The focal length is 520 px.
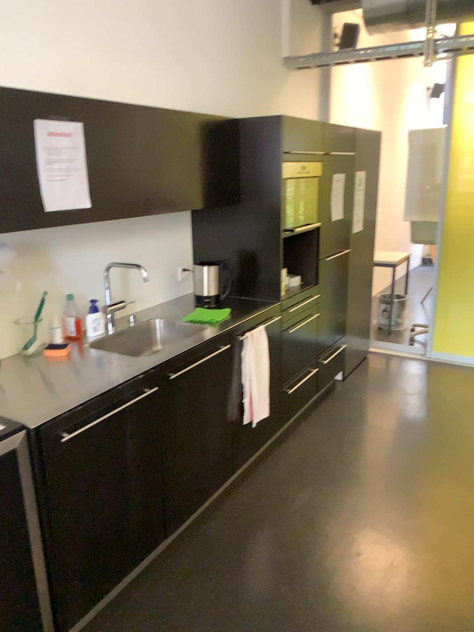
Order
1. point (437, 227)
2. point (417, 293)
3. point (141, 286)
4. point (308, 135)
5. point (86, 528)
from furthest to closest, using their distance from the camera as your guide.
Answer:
point (417, 293) > point (437, 227) > point (308, 135) > point (141, 286) > point (86, 528)

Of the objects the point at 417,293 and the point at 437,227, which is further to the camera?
the point at 417,293

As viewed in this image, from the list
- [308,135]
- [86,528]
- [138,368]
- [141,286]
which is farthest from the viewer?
[308,135]

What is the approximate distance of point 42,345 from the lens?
223 centimetres

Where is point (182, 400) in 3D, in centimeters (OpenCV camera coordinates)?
(-23, 39, 223)

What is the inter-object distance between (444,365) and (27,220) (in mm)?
3689

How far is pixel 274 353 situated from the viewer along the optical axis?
3049mm

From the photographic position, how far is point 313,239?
332 cm

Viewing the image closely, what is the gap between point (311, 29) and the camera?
4293mm

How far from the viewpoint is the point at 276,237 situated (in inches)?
112

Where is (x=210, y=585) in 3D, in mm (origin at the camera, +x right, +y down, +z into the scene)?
(-105, 1107, 2100)

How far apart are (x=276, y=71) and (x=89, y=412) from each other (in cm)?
313

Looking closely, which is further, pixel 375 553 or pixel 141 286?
pixel 141 286

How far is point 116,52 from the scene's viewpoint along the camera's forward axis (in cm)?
245

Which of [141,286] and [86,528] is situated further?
[141,286]

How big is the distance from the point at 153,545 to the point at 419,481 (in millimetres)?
1432

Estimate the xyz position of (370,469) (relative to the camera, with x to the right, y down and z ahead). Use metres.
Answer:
(0.74, 0.88, 2.88)

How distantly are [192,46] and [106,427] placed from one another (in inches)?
87.9

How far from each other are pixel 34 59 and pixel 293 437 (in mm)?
2438

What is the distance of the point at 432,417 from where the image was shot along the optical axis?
3.48 metres

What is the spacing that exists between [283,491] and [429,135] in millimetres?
3187

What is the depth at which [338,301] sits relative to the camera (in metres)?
3.92

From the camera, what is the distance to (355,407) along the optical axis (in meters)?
3.64
